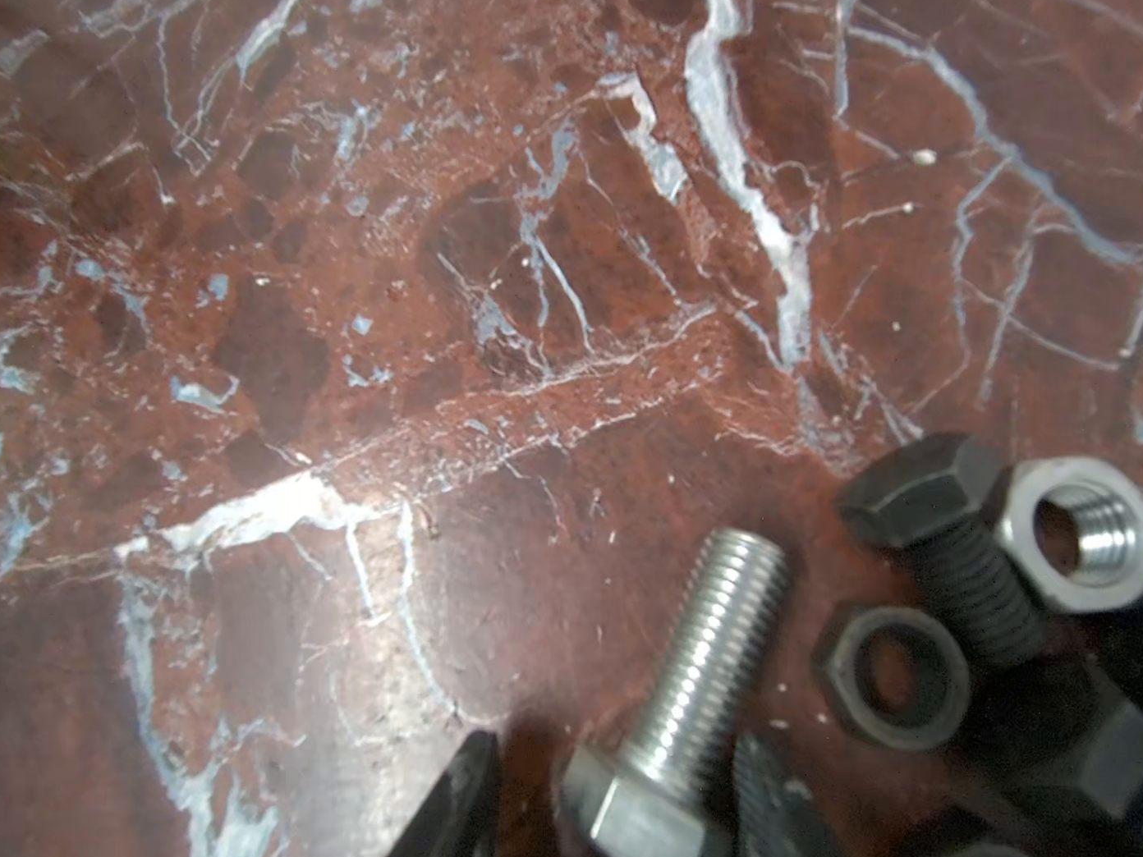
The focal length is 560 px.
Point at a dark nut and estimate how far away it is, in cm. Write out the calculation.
Pixel: (919, 725)
Edge pixels: (820, 678), (970, 678)
Apparent span = 970 − 820 = 150 px
Physical span ≈ 2.3 cm
Depth = focal length × physical span ÷ apparent span = 560 × 2.3 ÷ 150 = 8.6 cm
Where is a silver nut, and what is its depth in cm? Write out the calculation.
Pixel: (1111, 577)
Edge pixels: (1079, 456), (1079, 613)
Apparent span = 613 − 456 = 157 px
Physical span ≈ 2.4 cm
Depth = focal length × physical span ÷ apparent span = 560 × 2.4 ÷ 157 = 8.6 cm
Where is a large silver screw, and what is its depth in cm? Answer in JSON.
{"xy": [635, 799], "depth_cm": 9.1}
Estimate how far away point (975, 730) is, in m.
0.10
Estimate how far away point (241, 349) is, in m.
0.13
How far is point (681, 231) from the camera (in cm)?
12.5
